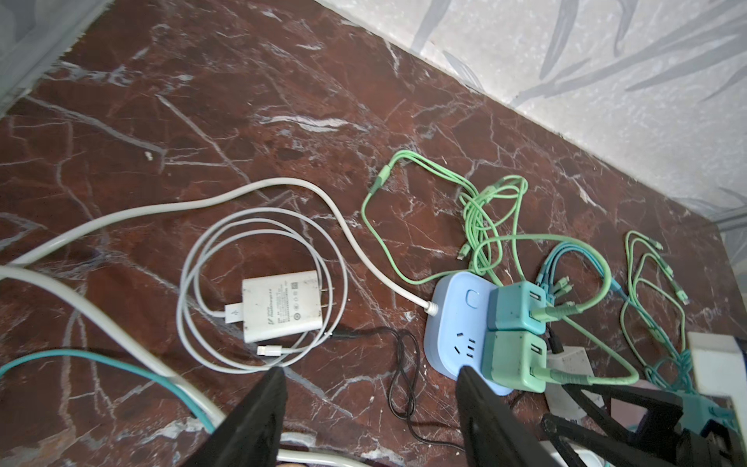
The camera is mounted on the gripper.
(1) Right or left — which way should the gripper go to back away from the loose white charger?
Solution: right
(2) Would a person carrying the loose white charger over to the green plug at (511, 360) have to move it toward the right or the left side of the photo?
Solution: right
(3) Say right or left: where is the teal plug at (514, 308) relative to the gripper jaws in the photo?
Solution: right
